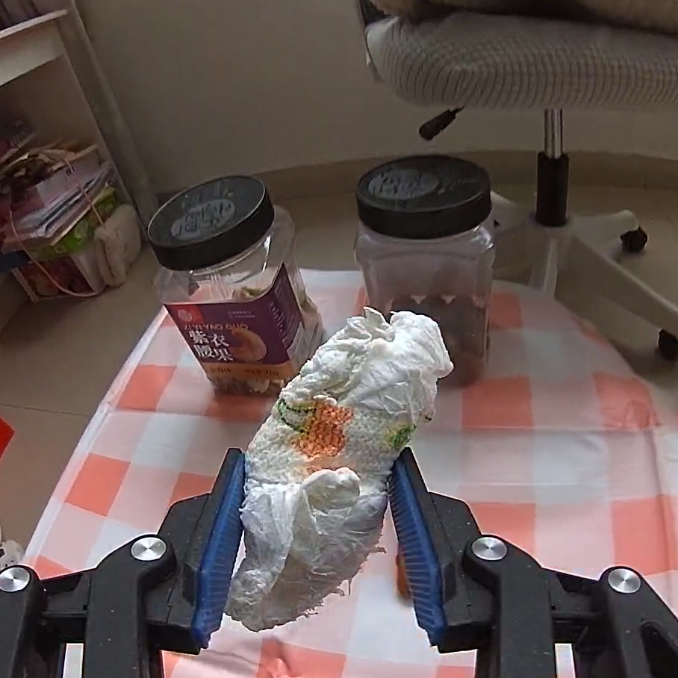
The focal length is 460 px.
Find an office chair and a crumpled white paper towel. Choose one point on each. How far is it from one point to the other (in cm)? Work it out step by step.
Office chair: at (561, 56), depth: about 25.9 cm
Crumpled white paper towel: at (337, 444), depth: about 11.2 cm
Difference in the image plane: about 30.0 cm
Depth difference = 25.9 - 11.2 = 14.7 cm
Total distance = sqrt(difference in the image plane^2 + depth difference^2) = sqrt(30.0^2 + 14.7^2) = 33.4 cm
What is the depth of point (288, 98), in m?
1.037
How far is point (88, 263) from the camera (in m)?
1.091
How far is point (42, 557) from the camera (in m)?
0.321
